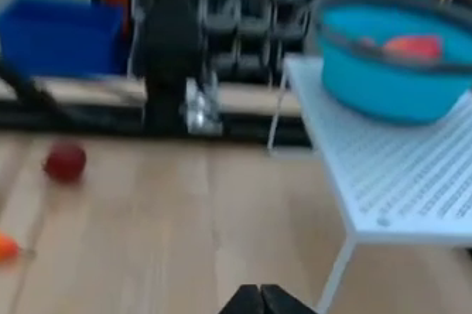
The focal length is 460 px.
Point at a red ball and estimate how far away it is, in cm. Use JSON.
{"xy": [64, 164], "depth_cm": 53.6}
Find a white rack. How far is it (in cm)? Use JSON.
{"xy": [441, 184], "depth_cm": 38.6}
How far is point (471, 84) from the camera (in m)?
0.415
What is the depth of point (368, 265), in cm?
49.9
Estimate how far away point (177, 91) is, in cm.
61.3
